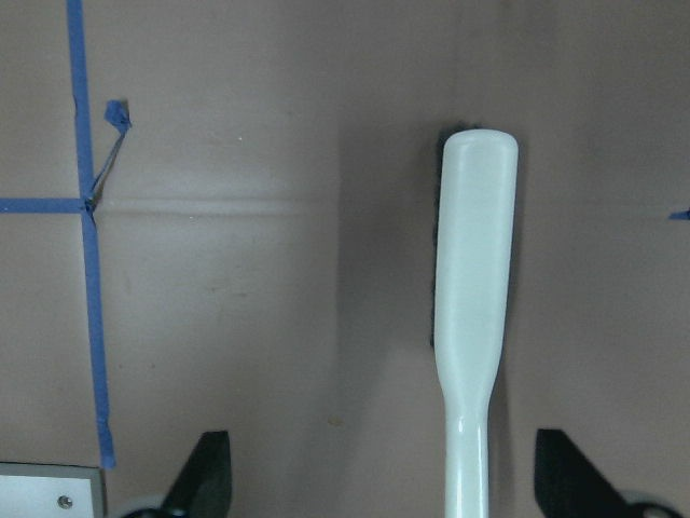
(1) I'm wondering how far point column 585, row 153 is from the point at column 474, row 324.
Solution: It's about 13.3cm.
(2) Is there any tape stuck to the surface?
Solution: Yes, there is.
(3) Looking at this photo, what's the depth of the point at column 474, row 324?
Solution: Roughly 27.6cm.
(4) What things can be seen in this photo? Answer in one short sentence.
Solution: A long pale handle-like object, strips of blue tape, two dark gripper fingers and a metal piece with a screw are on or above a brownish-grey surface.
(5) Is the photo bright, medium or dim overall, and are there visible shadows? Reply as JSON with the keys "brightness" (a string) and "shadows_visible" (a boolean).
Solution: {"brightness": "medium", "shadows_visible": true}
